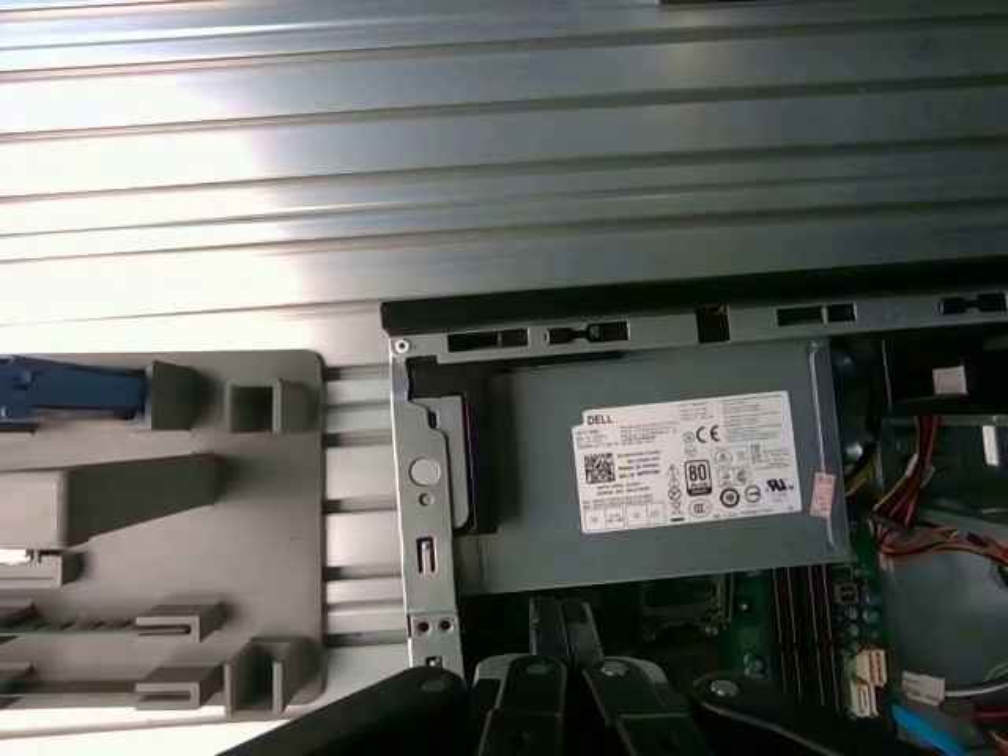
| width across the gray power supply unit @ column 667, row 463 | 3.0 inches. |
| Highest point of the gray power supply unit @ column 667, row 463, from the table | 6.2 inches. |
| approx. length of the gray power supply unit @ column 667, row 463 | 4.8 inches. |
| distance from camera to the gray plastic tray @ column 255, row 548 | 14.3 inches. |
